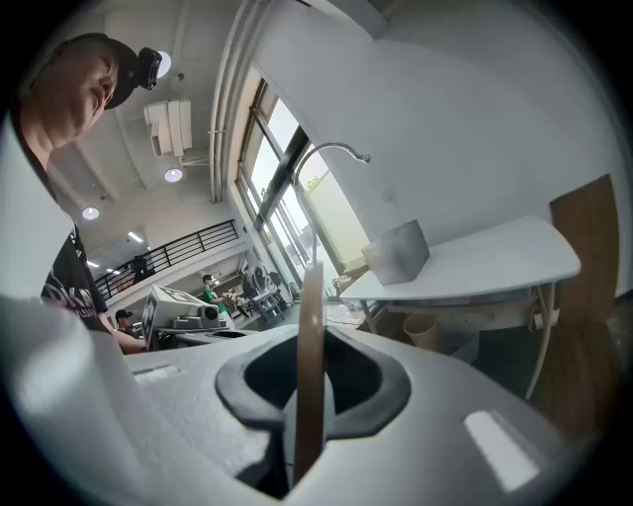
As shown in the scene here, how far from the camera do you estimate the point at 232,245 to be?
15.989 feet

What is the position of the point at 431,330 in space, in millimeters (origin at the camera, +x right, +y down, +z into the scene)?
(821, 562, 841)

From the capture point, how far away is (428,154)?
0.794 metres

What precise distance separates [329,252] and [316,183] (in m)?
1.105

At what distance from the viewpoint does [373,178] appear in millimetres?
1180

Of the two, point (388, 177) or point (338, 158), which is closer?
point (388, 177)

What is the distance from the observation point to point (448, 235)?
89.8 centimetres

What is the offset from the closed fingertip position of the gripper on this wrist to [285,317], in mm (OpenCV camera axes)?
(-777, 1575, 3385)

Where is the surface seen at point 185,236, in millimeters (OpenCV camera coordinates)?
(-4498, -535, 4130)

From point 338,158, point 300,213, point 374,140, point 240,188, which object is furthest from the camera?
point 240,188

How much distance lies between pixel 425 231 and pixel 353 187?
2.506 feet

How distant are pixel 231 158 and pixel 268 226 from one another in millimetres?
2407

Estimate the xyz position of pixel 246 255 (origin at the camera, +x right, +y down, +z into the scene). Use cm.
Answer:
(-253.2, 11.5, 509.9)

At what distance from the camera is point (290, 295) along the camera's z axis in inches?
173.68

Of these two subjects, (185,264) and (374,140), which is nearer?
(374,140)

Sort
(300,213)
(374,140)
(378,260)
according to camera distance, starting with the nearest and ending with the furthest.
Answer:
(378,260) → (374,140) → (300,213)

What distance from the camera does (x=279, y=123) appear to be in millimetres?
2199

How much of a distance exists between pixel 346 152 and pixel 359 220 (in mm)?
678

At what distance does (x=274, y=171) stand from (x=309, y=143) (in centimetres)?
113.8

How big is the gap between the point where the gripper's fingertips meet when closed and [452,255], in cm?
89.6

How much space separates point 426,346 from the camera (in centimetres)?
85.4

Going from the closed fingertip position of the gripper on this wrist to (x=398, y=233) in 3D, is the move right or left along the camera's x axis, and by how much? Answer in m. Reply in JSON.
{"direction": "right", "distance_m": 0.567}

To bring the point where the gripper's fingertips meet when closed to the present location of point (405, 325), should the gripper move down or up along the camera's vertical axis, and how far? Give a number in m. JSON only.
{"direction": "down", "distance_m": 0.534}

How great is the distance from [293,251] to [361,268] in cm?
221.2

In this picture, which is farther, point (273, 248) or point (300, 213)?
point (273, 248)

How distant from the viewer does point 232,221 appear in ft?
16.913

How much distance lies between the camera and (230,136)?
2.919 meters
